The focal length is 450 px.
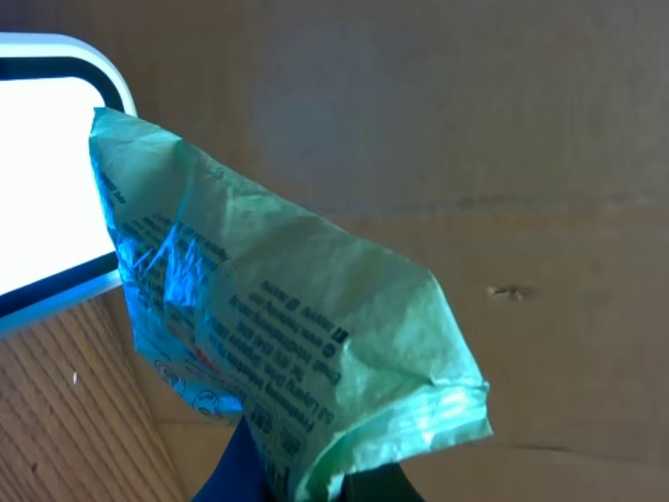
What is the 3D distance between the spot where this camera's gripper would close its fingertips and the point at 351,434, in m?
0.030

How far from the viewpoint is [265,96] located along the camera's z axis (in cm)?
20.0

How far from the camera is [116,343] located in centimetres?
26.6

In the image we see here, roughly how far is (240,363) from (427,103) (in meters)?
0.144

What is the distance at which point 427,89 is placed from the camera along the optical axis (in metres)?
0.181

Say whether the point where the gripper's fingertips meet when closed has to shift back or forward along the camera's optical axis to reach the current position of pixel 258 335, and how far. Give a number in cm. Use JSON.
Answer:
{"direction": "back", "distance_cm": 2.1}

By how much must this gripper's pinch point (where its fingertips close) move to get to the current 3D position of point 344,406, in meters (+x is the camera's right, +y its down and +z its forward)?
(0.004, -0.012, -0.028)

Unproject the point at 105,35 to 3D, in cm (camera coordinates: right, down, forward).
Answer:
(-10.9, -10.2, 21.0)

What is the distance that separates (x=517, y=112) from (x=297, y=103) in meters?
0.091

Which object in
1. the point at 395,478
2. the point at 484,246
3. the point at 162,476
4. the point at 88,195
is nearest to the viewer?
the point at 395,478

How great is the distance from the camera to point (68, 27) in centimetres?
21.4

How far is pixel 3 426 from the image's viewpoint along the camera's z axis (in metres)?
0.199

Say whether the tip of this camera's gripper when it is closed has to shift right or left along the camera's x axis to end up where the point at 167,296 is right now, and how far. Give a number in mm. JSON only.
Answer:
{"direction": "left", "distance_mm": 30}

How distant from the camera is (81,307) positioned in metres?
0.244

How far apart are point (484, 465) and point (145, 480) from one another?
20.7 centimetres

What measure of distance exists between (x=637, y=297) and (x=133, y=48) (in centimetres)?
25.0

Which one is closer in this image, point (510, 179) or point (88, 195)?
point (88, 195)

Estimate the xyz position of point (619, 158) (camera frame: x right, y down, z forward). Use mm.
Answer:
(108, -35, 173)

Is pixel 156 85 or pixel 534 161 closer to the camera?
pixel 534 161

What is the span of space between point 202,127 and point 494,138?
13.2cm

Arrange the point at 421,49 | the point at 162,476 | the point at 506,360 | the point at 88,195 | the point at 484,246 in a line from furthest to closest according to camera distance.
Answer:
the point at 162,476 > the point at 506,360 > the point at 484,246 > the point at 421,49 > the point at 88,195

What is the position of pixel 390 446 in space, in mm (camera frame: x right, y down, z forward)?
(9, 30, 69)

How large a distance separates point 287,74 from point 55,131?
0.095 meters

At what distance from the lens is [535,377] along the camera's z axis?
22.1 centimetres

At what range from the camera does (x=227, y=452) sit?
67mm

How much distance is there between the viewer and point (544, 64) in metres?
0.167

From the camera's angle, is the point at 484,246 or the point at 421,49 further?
the point at 484,246
